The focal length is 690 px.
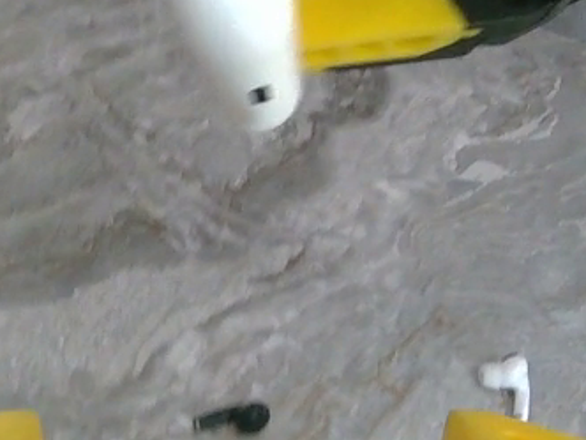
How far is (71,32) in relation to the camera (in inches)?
20.12

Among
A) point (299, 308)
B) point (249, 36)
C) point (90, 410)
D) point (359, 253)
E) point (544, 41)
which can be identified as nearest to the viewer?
point (249, 36)

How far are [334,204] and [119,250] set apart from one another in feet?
0.43

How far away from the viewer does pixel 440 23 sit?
0.482 ft

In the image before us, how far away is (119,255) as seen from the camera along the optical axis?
363mm

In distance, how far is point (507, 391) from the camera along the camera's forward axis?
34.3 cm

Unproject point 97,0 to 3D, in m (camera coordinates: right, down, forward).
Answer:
(-0.161, -0.181, 0.550)

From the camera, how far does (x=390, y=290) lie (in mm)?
377

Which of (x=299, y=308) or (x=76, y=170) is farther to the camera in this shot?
(x=76, y=170)

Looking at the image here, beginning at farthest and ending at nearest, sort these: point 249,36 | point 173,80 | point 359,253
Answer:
point 173,80
point 359,253
point 249,36

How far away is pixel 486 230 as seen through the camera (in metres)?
0.42

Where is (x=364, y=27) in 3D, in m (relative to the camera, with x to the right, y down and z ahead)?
(0.015, -0.040, 0.146)

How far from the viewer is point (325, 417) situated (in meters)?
0.32

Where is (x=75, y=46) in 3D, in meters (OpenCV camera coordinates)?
(-0.163, -0.129, 0.498)

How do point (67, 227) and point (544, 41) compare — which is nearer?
point (67, 227)

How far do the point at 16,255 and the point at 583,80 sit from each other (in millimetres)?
451

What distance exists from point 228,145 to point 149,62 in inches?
4.23

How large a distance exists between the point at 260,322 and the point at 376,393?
65mm

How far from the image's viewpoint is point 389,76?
528mm

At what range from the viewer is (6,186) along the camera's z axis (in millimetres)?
385

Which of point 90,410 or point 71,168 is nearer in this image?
point 90,410

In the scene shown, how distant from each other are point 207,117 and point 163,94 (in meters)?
0.04

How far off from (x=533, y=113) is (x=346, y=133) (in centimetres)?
14.9
